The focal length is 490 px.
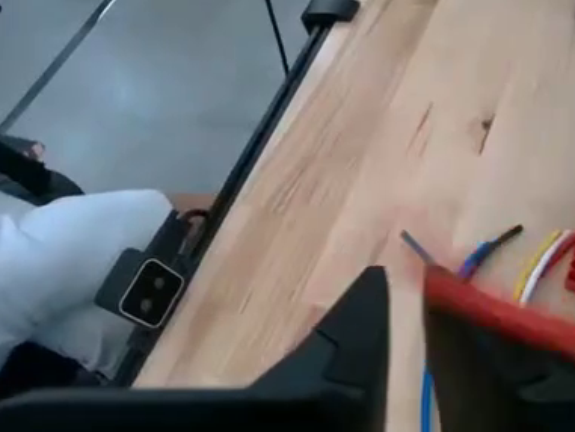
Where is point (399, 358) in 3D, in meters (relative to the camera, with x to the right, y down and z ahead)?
(0.072, 0.091, 0.306)

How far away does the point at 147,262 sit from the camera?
36.3cm

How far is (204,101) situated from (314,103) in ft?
4.48

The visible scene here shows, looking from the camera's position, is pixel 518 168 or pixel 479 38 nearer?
pixel 518 168

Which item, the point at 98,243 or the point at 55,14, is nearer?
the point at 98,243

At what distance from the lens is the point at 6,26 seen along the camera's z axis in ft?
8.42

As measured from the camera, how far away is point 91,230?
0.58m

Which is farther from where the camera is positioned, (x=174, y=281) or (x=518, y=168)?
(x=174, y=281)

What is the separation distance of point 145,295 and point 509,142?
0.947 ft

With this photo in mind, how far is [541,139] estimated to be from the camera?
337 mm

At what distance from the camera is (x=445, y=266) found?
1.053 ft

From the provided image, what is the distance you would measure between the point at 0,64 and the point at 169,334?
2.48 metres

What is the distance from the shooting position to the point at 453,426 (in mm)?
82

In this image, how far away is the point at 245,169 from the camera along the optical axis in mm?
437

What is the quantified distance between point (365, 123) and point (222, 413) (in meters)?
0.39

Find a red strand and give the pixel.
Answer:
(554, 336)

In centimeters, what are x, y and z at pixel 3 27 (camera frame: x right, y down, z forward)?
(-137.3, -92.2, 257.1)

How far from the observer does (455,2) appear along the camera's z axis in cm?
43.6
